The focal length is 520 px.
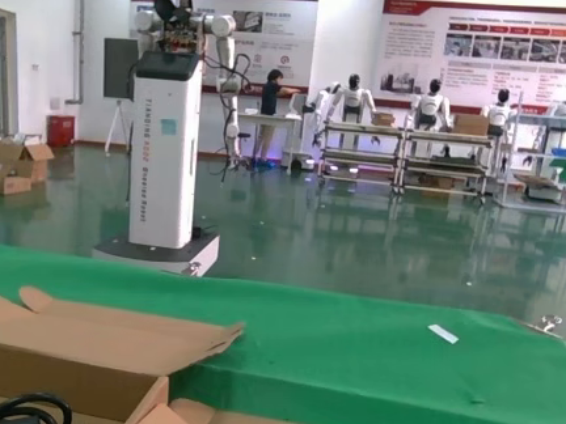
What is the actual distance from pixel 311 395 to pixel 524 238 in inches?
176.67

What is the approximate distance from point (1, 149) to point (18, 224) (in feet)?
4.764

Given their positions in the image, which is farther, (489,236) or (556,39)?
(556,39)

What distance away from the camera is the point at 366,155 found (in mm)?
6089

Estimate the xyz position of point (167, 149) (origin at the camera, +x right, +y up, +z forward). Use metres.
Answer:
(-0.563, 0.300, 2.474)

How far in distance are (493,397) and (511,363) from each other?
0.313 ft

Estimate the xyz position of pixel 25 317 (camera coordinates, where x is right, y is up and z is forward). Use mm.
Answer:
(-316, -129, 600)

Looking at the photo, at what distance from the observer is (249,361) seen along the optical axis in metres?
0.546

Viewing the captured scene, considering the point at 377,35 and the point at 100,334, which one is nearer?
the point at 100,334

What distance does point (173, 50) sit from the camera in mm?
2562

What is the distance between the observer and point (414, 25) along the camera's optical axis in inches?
248.16

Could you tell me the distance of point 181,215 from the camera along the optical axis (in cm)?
257.1

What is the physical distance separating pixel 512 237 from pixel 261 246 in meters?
2.294

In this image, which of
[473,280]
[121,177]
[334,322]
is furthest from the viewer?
[121,177]

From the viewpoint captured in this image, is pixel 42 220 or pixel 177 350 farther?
pixel 42 220

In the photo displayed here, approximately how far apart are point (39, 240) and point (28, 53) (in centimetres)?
380.4

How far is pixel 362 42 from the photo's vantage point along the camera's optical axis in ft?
21.016

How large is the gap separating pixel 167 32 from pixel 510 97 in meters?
4.885

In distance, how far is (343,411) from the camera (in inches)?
19.09

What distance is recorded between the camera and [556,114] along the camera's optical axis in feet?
19.369

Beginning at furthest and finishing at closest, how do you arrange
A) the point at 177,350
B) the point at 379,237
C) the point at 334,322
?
the point at 379,237
the point at 334,322
the point at 177,350

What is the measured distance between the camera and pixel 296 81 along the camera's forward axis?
648.5cm

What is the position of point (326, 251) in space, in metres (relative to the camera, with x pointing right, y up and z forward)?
(0.302, -0.284, 3.631)
